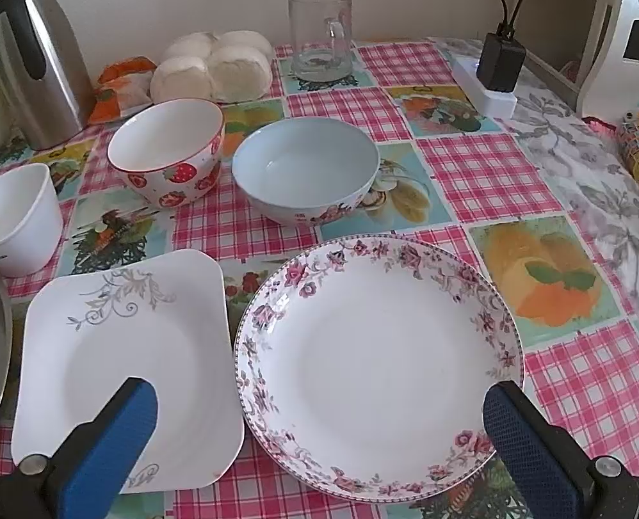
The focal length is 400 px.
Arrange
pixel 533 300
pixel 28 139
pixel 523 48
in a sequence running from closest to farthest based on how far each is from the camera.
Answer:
pixel 533 300 < pixel 523 48 < pixel 28 139

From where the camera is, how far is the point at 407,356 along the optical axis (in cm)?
25.4

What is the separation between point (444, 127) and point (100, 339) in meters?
0.399

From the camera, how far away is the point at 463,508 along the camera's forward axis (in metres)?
0.186

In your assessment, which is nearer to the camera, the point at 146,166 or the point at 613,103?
the point at 146,166

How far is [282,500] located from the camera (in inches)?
7.70

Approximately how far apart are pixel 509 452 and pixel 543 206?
32.0 centimetres

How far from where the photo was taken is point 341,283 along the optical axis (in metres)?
0.280

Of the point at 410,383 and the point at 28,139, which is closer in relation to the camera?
the point at 410,383

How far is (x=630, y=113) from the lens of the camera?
1.387 feet

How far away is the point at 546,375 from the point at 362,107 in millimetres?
344

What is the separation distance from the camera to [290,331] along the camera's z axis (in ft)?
0.848

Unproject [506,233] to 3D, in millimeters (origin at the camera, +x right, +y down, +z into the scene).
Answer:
(163, -23, 315)

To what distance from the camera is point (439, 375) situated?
24.3 cm

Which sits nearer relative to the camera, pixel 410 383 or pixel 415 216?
pixel 410 383

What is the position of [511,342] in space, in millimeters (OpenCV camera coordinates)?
(123, 53, 227)

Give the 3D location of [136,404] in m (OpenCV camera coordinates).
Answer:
(-0.047, 0.038, 0.089)

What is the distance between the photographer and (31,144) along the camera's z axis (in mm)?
434

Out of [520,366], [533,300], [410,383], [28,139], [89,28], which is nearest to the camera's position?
[520,366]

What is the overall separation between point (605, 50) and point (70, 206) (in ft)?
2.225

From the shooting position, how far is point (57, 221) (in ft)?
1.040

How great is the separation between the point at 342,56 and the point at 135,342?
1.347 feet

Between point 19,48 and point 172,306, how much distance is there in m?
0.354
